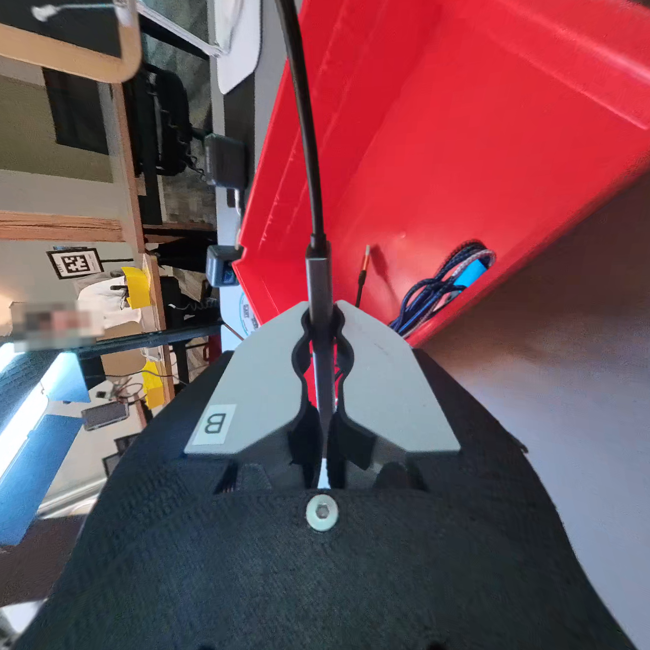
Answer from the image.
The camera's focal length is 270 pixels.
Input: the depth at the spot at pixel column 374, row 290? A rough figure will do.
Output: Maybe 12 inches.
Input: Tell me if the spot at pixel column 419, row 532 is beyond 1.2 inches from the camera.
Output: yep
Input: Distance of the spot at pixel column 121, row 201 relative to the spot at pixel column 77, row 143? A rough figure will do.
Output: ~24 inches
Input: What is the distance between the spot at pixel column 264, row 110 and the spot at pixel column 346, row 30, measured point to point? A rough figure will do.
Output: About 10 inches apart.
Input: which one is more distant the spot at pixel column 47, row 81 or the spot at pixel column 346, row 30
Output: The spot at pixel column 47, row 81 is further away.
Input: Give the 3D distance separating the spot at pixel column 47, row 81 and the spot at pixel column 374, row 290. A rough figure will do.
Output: Estimated: 100 inches.
